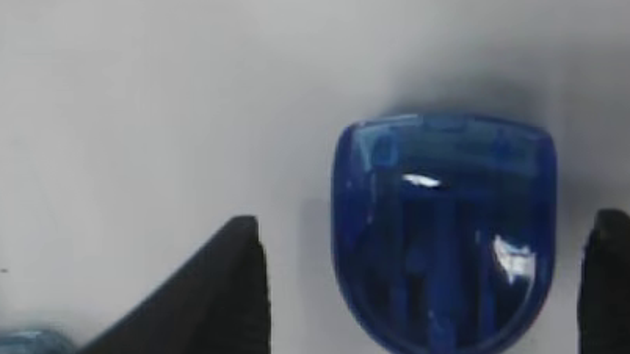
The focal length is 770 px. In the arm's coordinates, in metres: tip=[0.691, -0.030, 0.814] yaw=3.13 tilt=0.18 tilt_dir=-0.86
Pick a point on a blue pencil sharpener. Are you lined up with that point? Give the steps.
Blue pencil sharpener: pixel (444, 198)
Going straight down, the gripper lands at: (421, 229)
Gap right in the image ~ 0.004 m
Gap up in the image ~ 0.005 m
Image right, in the arm's axes = (cos(yaw), sin(yaw)) = (cos(3.13), sin(3.13)) = (-1.000, 0.012)
Image up, in the arm's axes = (-sin(yaw), cos(yaw)) = (-0.012, -1.000)
Move = gap right * image right + gap up * image up = 0.004 * (-1.000, 0.012) + 0.005 * (-0.012, -1.000) = (-0.004, -0.005) m
New position = tip + move = (0.691, -0.030) + (-0.004, -0.005) = (0.687, -0.035) m
Length of the move = sqrt((-0.004)**2 + (-0.005)**2) = 0.006 m
Lined up (within 0.02 m)? 0.006 < 0.02, so yes
